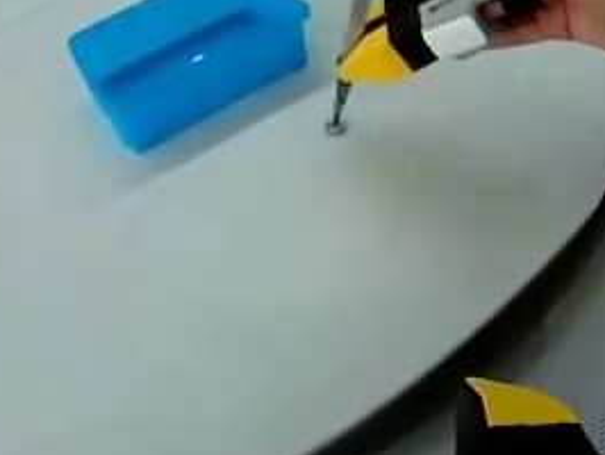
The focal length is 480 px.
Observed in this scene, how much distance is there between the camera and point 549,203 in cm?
28.3

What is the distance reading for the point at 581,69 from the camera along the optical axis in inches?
13.57

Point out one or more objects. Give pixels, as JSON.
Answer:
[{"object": "container", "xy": [192, 51]}]

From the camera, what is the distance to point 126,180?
0.325 m

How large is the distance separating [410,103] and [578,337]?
20.1 centimetres

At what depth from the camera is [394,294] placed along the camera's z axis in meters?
0.264

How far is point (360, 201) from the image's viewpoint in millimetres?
298

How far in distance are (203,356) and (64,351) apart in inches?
3.40

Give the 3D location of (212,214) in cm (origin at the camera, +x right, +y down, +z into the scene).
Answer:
(-5.7, -0.8, 30.2)

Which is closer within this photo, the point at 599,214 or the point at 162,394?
the point at 162,394

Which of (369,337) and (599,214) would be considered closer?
(369,337)

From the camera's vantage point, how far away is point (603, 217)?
0.908ft

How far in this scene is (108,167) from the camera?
1.095 ft

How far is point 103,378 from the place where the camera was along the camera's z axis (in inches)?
9.75

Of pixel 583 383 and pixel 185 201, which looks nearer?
pixel 583 383

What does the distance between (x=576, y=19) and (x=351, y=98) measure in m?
0.177

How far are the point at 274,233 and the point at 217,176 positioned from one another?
0.201 ft

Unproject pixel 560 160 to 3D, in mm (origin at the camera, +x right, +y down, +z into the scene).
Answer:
(182, -38, 300)
